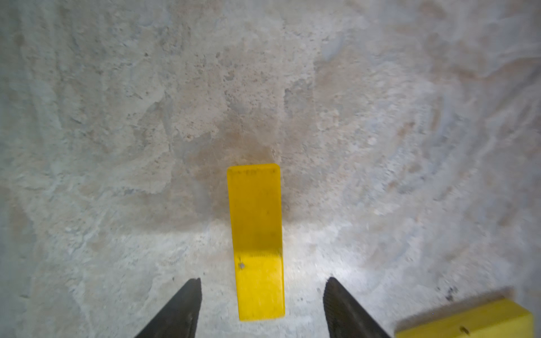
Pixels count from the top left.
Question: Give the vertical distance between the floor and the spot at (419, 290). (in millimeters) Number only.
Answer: 0

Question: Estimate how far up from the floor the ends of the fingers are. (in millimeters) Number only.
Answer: 28

